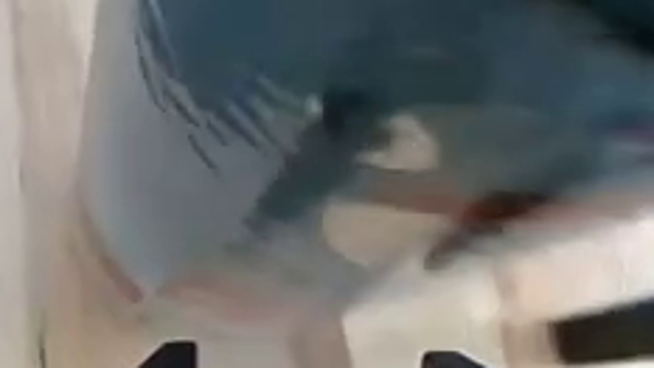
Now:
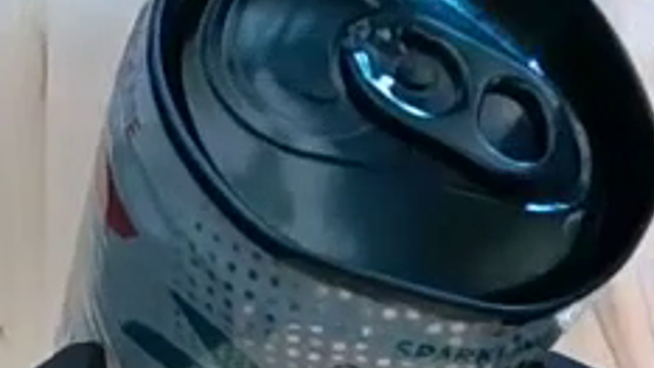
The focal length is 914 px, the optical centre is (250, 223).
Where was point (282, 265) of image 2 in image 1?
moved
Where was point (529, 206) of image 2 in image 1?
moved
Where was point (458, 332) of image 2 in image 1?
moved
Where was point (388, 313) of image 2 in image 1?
moved
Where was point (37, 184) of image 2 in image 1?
out of view
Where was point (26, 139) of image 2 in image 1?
out of view
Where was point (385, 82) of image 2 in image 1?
out of view
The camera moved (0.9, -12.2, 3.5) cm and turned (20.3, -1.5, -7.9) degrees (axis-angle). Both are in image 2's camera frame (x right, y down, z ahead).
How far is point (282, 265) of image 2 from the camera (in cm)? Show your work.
Match in image 1: it moved, so can't triangulate
Depth: about 8.4 cm
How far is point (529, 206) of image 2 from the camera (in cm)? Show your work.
Match in image 1: it moved, so can't triangulate
Depth: about 9.2 cm
